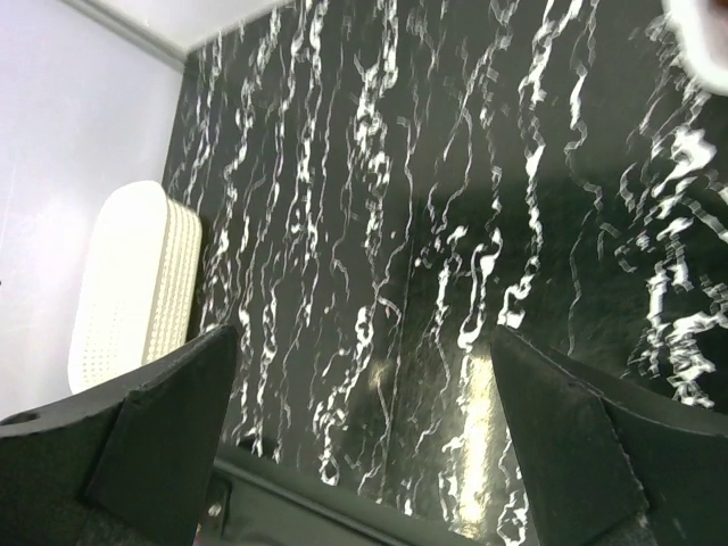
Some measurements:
### Give me the direct distance from the surface at <639, 303> to the surface at <661, 406>. I need it in cm. Digits only.
32.5

### The surface at <174, 491> and the surface at <64, 215>: which of them is farther from the lens?
surface at <64, 215>

### For this image, is the camera closer to the surface at <302, 457> or not, when compared with the surface at <79, 411>? Answer yes or no.
no

### Tell me the distance from the viewpoint to the surface at <661, 406>. I need it in cm. Digits only.
8.0

